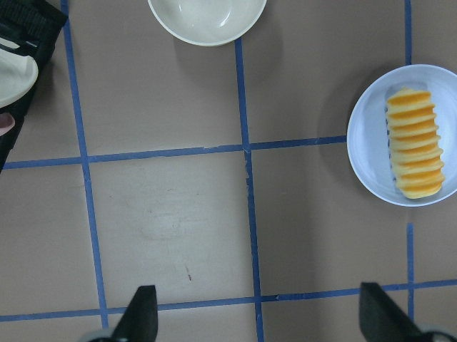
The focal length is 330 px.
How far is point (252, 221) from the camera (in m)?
0.504
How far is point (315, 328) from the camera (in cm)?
52.6
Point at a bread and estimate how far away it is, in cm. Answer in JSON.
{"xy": [416, 162], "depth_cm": 45.1}
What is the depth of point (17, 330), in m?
0.519
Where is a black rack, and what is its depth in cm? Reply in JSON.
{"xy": [33, 19], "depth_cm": 43.9}
